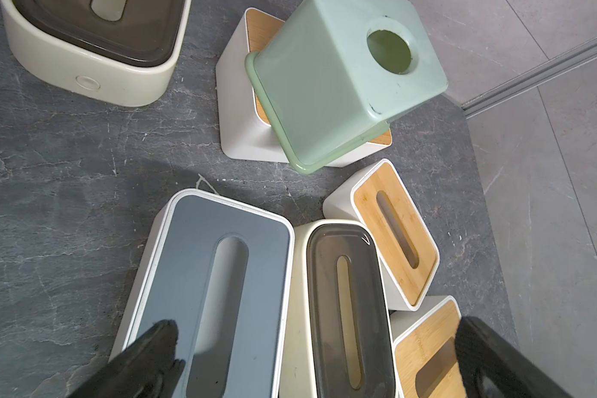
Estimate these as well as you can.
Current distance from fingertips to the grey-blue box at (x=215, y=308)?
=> Approx. 17.3 centimeters.
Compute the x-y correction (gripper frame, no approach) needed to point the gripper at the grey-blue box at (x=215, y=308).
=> Left 8.5 centimeters and down 11.0 centimeters.
